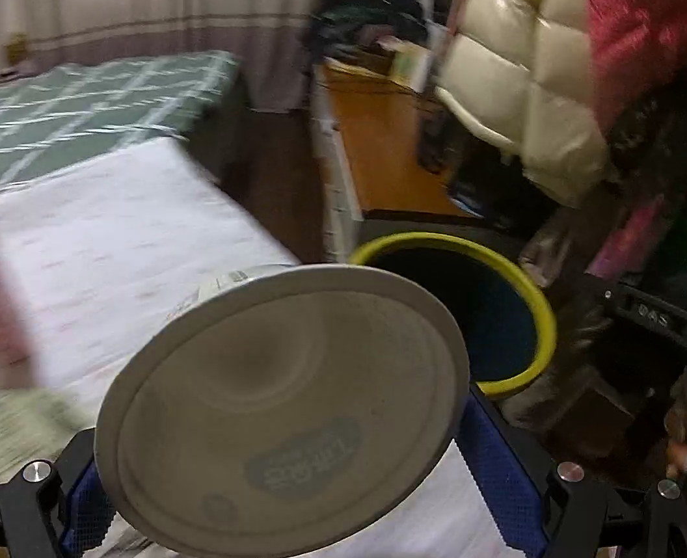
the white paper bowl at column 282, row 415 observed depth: 100 millimeters.
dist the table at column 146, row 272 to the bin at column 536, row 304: 403 millimeters.
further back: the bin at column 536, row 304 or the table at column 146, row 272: The bin.
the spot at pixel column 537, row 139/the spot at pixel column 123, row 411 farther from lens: The spot at pixel column 537, row 139.
